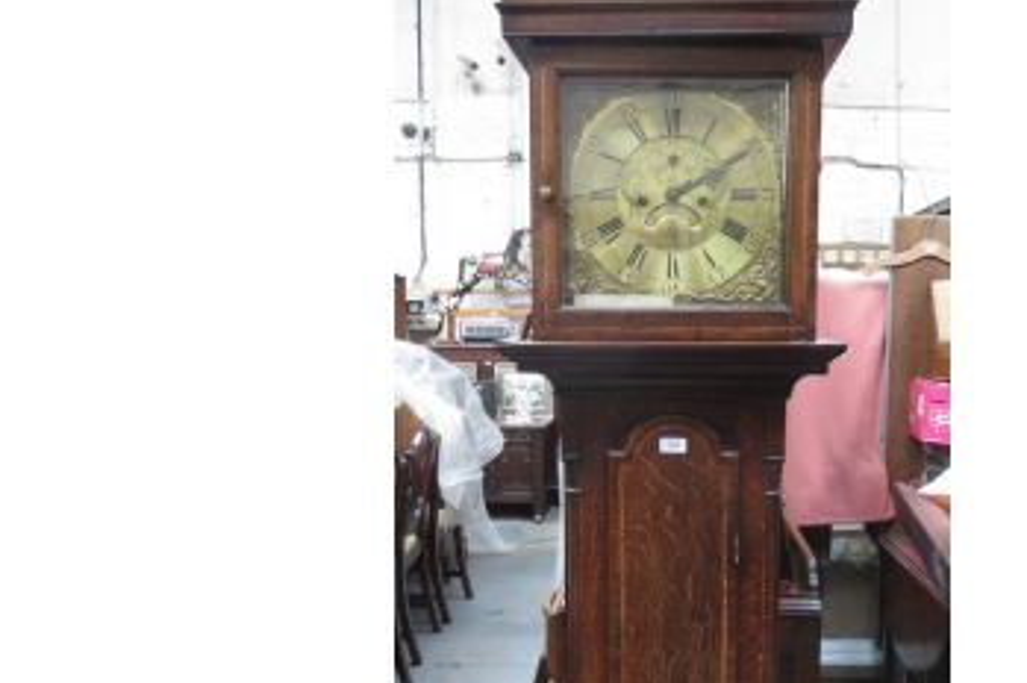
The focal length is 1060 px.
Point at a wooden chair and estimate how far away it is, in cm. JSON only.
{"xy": [416, 543], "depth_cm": 320.0}
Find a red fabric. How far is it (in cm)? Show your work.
Location: (843, 410)
Edge pixels: (828, 522), (857, 275)
Span in pixels = sqrt((857 - 828)^2 + (522 - 275)^2) = 249 px
Actual span ≈ 62.7 cm
Distance from the camera = focal length * actual span / span in pixels = 1060 * 62.7 / 249 = 266.9 cm
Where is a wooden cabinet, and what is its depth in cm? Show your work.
Location: (519, 446)
Edge pixels: (469, 342), (539, 519)
Span in pixels = sqrt((539 - 469)^2 + (519 - 342)^2) = 190 px
Actual span ≈ 87.4 cm
Distance from the camera = focal length * actual span / span in pixels = 1060 * 87.4 / 190 = 487.6 cm
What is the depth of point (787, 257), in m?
1.48
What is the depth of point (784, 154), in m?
1.49
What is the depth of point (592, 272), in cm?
151.0
